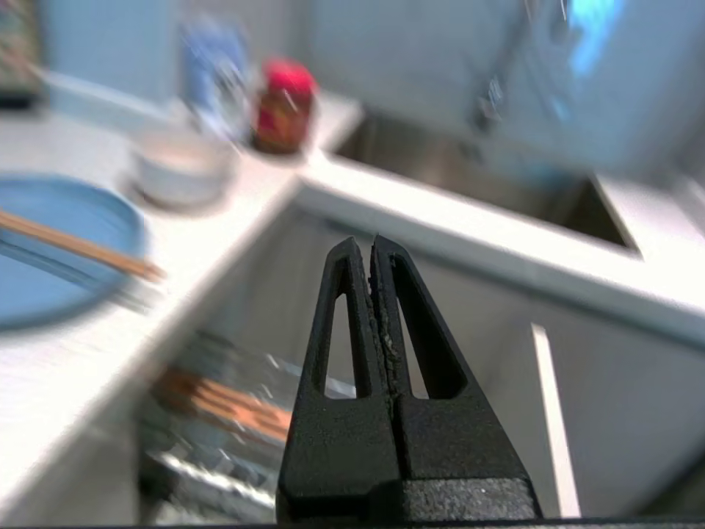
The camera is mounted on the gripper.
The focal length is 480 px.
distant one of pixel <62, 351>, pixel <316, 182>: pixel <316, 182>
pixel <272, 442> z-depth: 630 mm
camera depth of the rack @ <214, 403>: 641 mm
